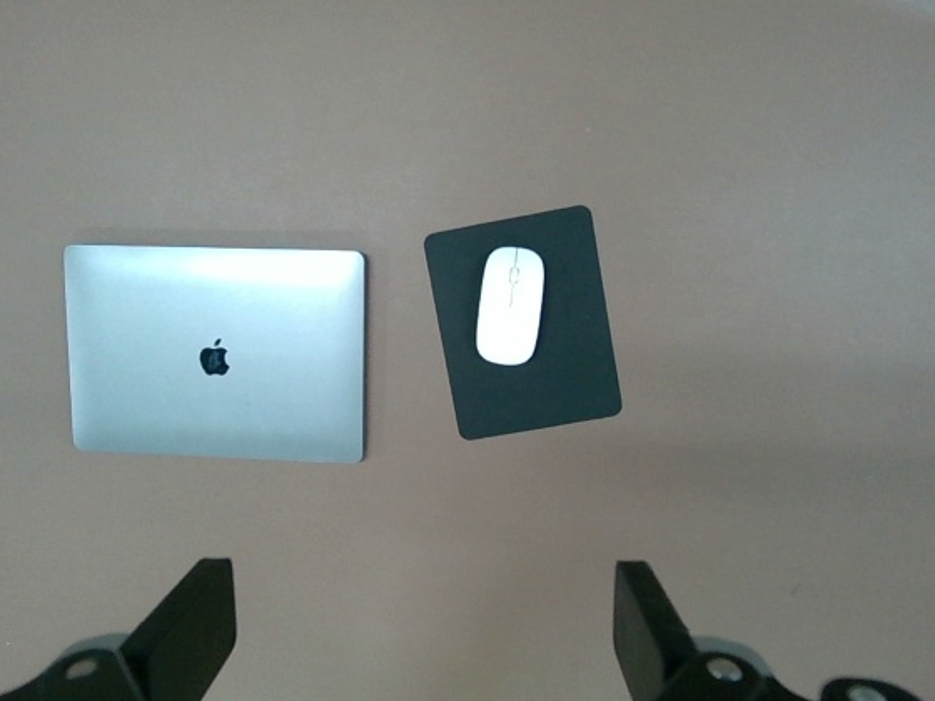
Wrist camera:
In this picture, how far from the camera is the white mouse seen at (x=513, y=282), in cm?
60.5 cm
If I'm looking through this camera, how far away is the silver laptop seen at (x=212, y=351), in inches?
25.3 in
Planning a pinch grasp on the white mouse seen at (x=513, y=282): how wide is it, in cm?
5.7 cm
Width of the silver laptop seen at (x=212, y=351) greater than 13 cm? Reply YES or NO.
YES
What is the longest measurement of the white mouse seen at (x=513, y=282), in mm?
112 mm
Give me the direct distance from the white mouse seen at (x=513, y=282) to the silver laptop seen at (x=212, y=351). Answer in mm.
305 mm
